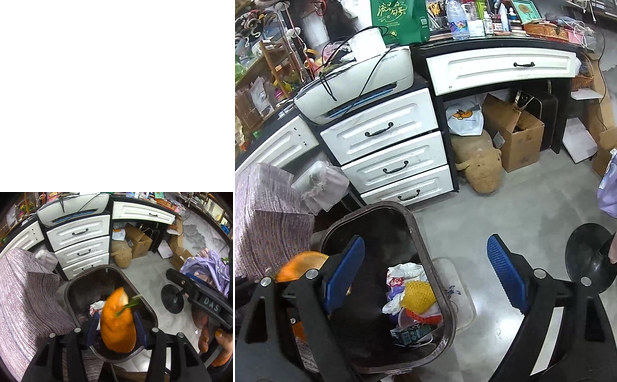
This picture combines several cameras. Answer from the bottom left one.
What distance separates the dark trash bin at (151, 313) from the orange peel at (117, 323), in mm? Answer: Just about 196 millimetres.
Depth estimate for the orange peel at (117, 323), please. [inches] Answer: Depth: 3.6 inches.
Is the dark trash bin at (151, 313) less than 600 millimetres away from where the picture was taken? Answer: Yes
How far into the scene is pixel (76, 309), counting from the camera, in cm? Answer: Depth: 29.5 centimetres.
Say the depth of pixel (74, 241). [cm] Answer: The camera is 50.3 centimetres from pixel (74, 241).
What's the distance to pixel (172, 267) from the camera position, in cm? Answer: It's 114.4 centimetres away.
